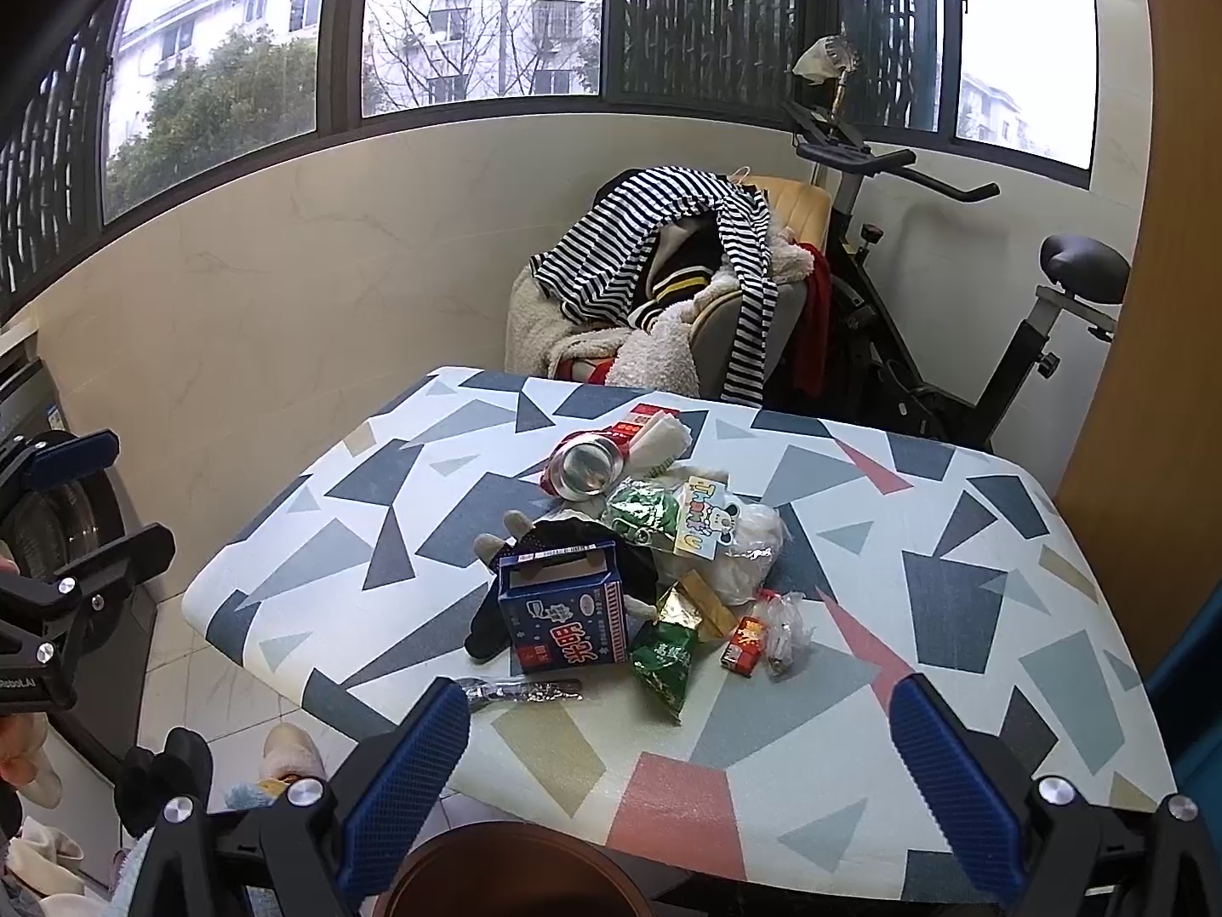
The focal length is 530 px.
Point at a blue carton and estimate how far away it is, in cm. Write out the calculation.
Position in the image: (564, 611)
Edges: (504, 614), (621, 601)
Span in the image = √((621 − 504)² + (614 − 601)²) = 118 px
Actual span ≈ 7.7 cm
Depth = focal length × actual span / span in the image = 530 × 7.7 / 118 = 34.6 cm
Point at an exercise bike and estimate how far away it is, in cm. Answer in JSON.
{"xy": [1010, 382], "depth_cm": 87.7}
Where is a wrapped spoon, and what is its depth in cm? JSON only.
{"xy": [518, 693], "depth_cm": 34.7}
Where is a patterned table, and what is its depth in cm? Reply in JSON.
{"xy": [962, 604], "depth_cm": 42.5}
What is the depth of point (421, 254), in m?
0.983
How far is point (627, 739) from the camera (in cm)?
32.6
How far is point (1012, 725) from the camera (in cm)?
32.4
